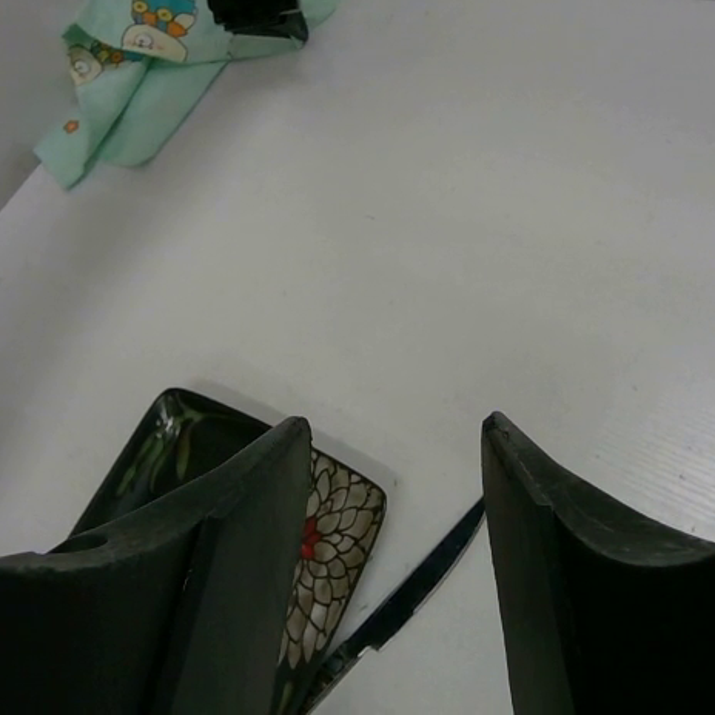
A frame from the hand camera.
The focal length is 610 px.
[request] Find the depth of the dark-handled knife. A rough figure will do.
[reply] 13 inches
